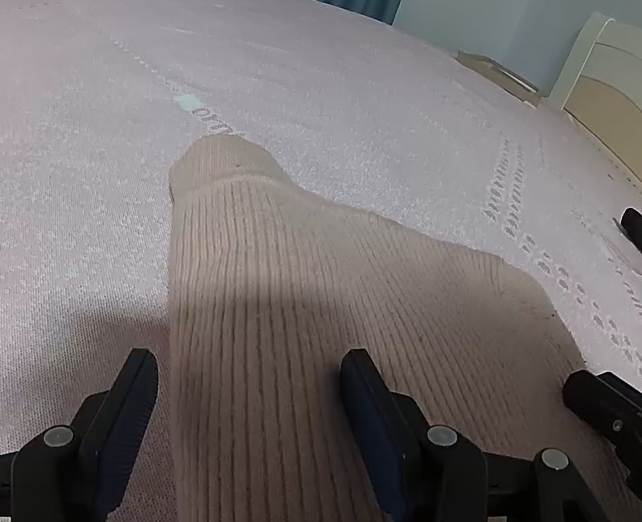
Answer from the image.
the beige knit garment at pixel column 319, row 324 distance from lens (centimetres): 14
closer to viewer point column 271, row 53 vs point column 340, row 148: point column 340, row 148
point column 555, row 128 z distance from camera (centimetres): 106
